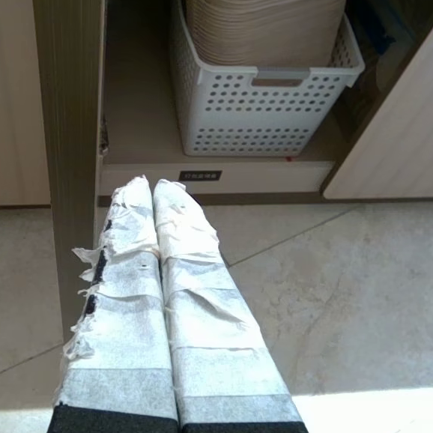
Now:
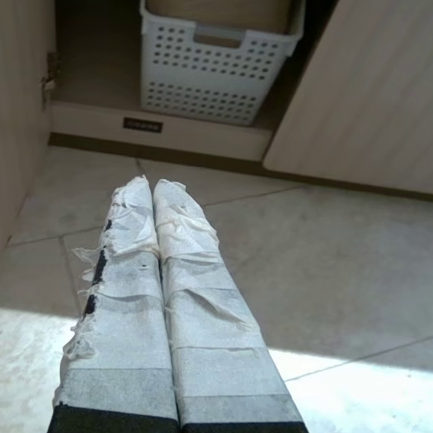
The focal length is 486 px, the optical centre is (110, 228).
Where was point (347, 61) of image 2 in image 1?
[425, 90]
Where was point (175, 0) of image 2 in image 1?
[232, 46]
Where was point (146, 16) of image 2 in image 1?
[202, 66]
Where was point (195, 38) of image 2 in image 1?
[254, 82]
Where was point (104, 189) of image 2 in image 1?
hidden
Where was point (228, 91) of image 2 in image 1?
[282, 126]
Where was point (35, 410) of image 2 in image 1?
out of view
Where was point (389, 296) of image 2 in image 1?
out of view
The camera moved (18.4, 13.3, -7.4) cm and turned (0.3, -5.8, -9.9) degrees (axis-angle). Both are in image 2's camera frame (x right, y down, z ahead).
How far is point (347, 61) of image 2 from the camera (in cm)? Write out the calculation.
In image 1: (425, 90)
Lens distortion: too large to triangulate
Depth by eye: about 67.9 cm
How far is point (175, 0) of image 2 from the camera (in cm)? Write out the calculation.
In image 1: (232, 46)
Lens distortion: small
With the camera's turn undone = (232, 46) rotated by (-0.3, 5.8, 9.9) degrees = (316, 71)
Disparity in x = 316 - 175 = 141 px
Pixels from centre = 316 - 110 = 206 px
Depth = (focal length * move right - pixels from centre * move ahead) / disparity = (486 * 18.4 - 206 * (-7.4)) / 141 = (8942.4 - (-1524.4)) / 141 = 10466.8 / 141 = 74.2 cm
